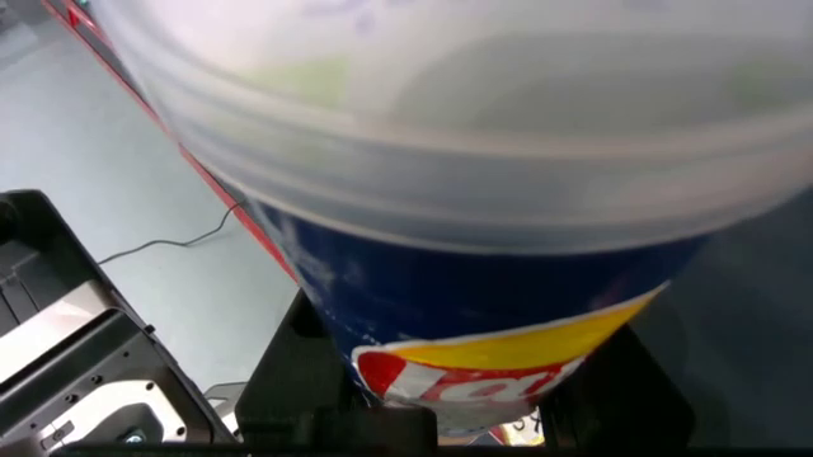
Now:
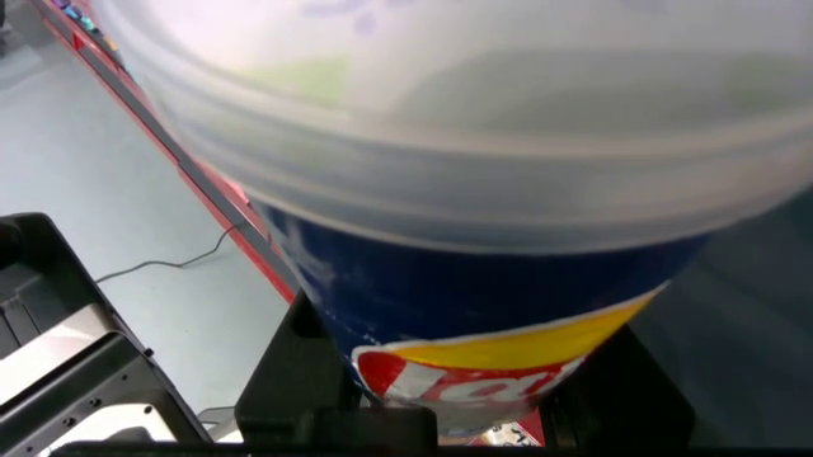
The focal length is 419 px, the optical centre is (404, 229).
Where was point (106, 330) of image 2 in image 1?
[105, 307]
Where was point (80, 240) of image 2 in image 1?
[86, 220]
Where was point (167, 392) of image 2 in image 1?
[169, 369]
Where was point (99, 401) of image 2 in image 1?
[101, 378]
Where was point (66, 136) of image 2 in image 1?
[67, 115]
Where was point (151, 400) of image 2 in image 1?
[153, 376]
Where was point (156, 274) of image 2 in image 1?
[162, 253]
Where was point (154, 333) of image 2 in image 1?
[162, 311]
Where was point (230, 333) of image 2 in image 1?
[237, 310]
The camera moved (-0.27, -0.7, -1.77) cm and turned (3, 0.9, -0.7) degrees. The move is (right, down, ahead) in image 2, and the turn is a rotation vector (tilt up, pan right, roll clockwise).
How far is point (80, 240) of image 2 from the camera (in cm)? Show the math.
Match in image 1: (86, 220)
Lens distortion: small
Without the rotation = (86, 220) rotated by (-3, -0.9, 0.7) degrees = (76, 238)
Parallax in x = 76 − 80 = -4 px, too small to triangulate
Estimated depth ≈ 155.9 cm
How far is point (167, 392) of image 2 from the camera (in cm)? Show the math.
Match in image 1: (169, 369)
Lens distortion: small
Without the rotation = (169, 369) rotated by (-3, -0.9, 0.7) degrees = (154, 392)
Parallax in x = 154 − 167 = -13 px
Pixels from centre = 154 − 404 = -250 px
Depth = (focal length × move right − pixels from centre × move ahead) / parallax = (419 × (-0.27) − (-250) × (-1.77)) / (-13) = (-113.13 − 442.5) / (-13) = -555.63 / (-13) = 42.7 cm
